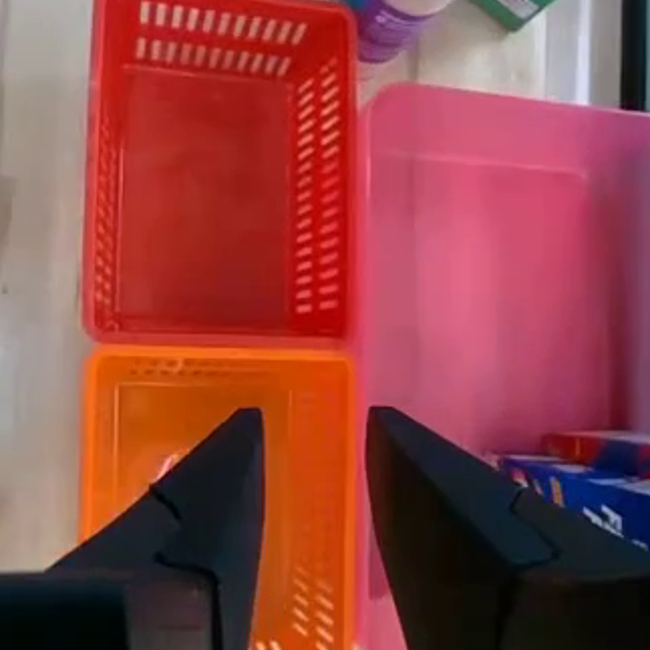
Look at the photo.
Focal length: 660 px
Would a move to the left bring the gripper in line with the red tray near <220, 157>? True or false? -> true
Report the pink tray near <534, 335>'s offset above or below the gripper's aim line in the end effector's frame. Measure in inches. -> For the arm to point straight at the pink tray near <534, 335>, its up/down shift in the gripper frame is 2.9 in down.
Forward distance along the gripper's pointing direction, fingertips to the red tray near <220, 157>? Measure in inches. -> The forward distance from the fingertips along the gripper's pointing direction to the red tray near <220, 157> is 9.6 in.
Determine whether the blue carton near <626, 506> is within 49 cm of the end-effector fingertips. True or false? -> true
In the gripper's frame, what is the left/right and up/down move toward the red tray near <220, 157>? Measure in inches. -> The sideways and vertical offset from the gripper's axis to the red tray near <220, 157> is 1.4 in left and 0.9 in up.
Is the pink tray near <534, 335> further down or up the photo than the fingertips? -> In the photo, the pink tray near <534, 335> appears further up.
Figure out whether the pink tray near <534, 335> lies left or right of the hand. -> From the hand's current position, the pink tray near <534, 335> is to the right.
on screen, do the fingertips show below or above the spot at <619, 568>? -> In the picture, the fingertips are above the spot at <619, 568>.
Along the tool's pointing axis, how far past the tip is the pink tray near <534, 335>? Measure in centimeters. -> Measured along the approach axis, the fingertips are short of the pink tray near <534, 335> by 24.8 cm.
